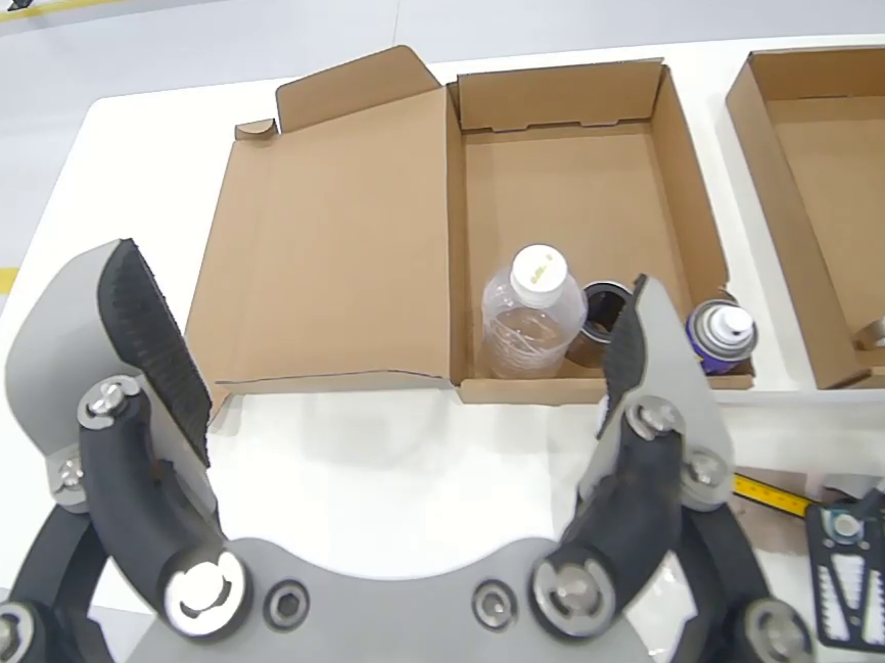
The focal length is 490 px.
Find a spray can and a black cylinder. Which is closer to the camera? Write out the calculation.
Spray can: pixel (725, 330), depth ≈ 31.4 cm
Black cylinder: pixel (600, 315), depth ≈ 38.1 cm
Depths: 31.4 < 38.1
Closer: spray can
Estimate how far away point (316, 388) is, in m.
0.426
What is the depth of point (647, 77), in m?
0.481
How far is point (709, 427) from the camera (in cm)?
8.7
